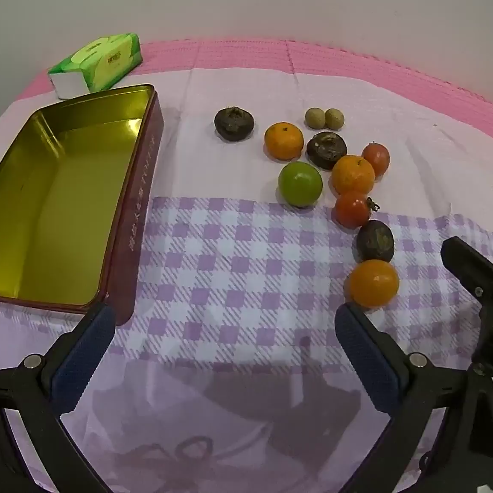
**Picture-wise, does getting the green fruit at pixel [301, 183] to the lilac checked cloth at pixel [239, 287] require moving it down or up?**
Down.

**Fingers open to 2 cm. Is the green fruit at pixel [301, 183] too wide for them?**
Yes.

